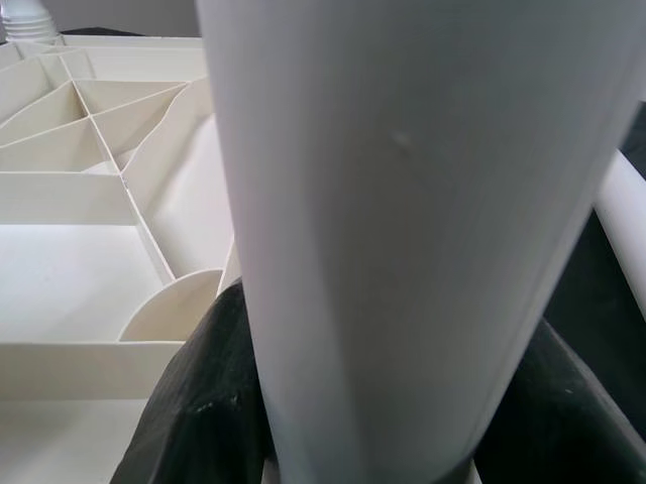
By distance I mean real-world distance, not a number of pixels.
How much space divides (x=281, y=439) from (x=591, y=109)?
60 mm

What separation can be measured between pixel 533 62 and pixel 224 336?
2.10 inches

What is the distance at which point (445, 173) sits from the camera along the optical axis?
4.5 cm

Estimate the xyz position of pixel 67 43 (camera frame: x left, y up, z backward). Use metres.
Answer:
(0.235, 0.177, -0.372)

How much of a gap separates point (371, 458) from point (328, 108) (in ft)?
0.154

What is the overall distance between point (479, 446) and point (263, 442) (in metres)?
0.033

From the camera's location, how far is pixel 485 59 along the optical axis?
3.9 centimetres

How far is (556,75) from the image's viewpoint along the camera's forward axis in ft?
0.135

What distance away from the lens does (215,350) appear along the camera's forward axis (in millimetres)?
60

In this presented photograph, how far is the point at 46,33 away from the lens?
14.64 inches

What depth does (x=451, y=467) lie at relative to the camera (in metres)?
0.059

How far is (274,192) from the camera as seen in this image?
5.1cm

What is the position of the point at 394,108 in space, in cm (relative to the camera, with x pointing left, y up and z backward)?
(-0.7, 1.3, -4.2)

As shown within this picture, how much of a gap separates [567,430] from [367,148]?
47 mm

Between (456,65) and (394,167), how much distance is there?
1.2cm

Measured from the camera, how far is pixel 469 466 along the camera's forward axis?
0.207 ft

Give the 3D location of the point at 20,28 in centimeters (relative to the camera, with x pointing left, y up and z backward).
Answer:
(27.5, 18.9, -36.9)

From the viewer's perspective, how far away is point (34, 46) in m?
0.350
